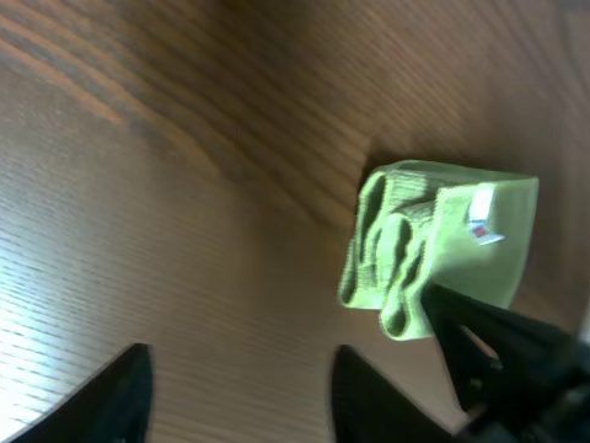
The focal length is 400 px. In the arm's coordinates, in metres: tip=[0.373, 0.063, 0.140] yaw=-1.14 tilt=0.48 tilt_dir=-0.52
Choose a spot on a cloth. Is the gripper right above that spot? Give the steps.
Cloth: at (446, 214)
Where the gripper would land: (135, 234)
Error right in the picture: about 0.189 m
Error up in the picture: about 0.010 m
Picture right, in the arm's axes = (cos(yaw), sin(yaw)) = (cos(-1.14), sin(-1.14)) = (0.418, -0.909)
Picture up, in the arm's axes = (-sin(yaw), cos(yaw)) = (0.909, 0.418)
Move = error right * picture right + error up * picture up = 0.189 * (0.418, -0.909) + 0.010 * (0.909, 0.418) = (0.088, -0.168) m
Target = tip + move = (0.373, 0.063) + (0.088, -0.168) = (0.461, -0.105) m
Distance to move = sqrt(0.088^2 + (-0.168)^2) = 0.190 m
Lined up (within 0.02 m)? 0.190 >= 0.02, so no
